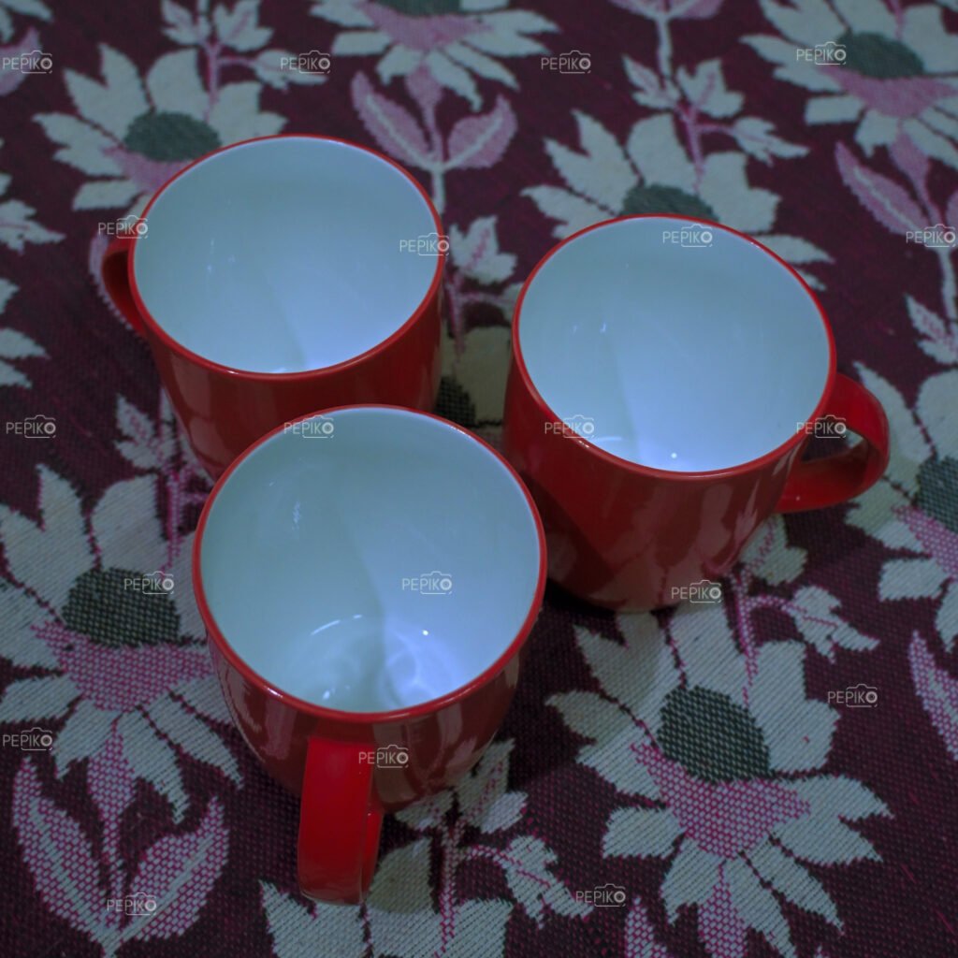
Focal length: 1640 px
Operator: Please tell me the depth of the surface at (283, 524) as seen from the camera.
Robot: about 45.3 cm
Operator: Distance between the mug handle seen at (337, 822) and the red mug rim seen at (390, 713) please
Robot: about 2.8 cm
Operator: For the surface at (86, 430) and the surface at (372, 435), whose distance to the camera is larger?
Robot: the surface at (86, 430)
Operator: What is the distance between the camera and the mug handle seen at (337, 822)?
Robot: about 38.1 cm
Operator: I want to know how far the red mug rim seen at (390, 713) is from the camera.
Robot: about 38.6 cm
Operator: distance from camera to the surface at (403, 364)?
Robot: about 44.8 cm
